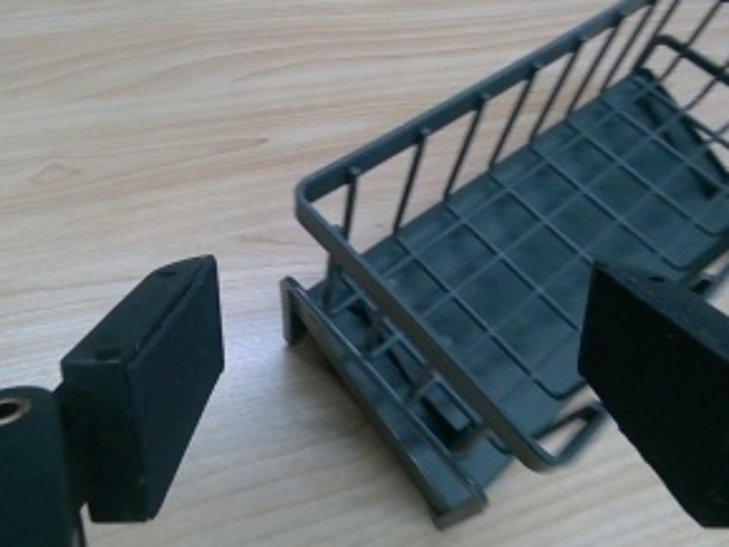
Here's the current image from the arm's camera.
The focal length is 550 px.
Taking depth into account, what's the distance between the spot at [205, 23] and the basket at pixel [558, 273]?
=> Around 252 mm.
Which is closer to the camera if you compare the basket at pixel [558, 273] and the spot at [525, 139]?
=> That's the basket at pixel [558, 273].
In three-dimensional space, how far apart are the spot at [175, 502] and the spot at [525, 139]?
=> I'd say 255 mm.
